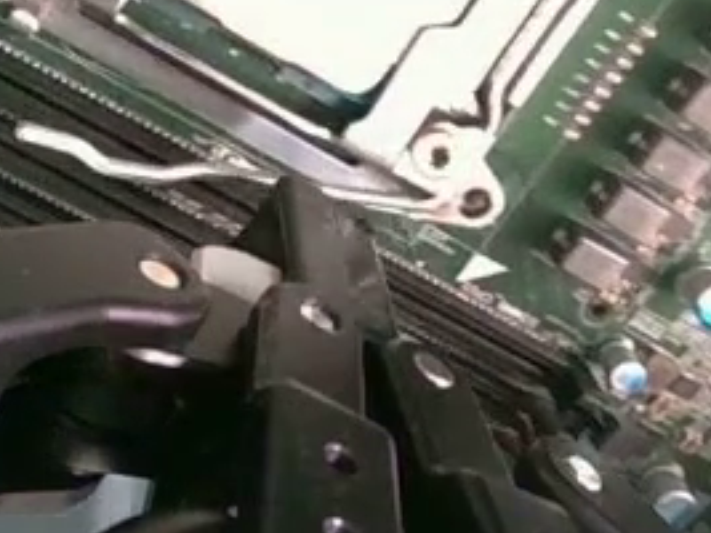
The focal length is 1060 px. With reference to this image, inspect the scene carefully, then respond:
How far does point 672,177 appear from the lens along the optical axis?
0.597ft

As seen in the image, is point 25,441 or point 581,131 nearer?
point 25,441

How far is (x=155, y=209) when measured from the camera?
182mm

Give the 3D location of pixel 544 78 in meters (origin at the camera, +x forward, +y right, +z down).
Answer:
(0.180, 0.031, -0.031)

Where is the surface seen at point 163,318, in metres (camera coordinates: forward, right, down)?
(0.105, -0.019, 0.005)

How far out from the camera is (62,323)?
0.312ft

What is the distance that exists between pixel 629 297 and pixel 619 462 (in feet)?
0.12

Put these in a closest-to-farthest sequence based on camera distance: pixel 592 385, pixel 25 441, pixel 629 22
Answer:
pixel 25 441, pixel 629 22, pixel 592 385

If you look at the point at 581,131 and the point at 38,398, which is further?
the point at 581,131

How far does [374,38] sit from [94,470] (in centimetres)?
8.7

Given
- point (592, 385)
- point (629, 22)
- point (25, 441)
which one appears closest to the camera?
point (25, 441)

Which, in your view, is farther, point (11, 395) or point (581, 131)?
point (581, 131)

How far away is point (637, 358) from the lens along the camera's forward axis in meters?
0.20

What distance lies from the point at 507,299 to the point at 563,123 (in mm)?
34

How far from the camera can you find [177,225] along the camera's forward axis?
0.18 m

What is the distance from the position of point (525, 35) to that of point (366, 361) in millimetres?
70

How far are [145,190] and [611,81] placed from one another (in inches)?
3.15

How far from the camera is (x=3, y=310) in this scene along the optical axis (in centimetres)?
9.0

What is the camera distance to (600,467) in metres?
0.12

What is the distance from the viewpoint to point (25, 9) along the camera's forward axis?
0.16 metres

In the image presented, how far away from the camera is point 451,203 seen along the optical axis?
7.37 inches

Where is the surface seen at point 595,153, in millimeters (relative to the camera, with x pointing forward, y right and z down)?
(186, 40, -19)
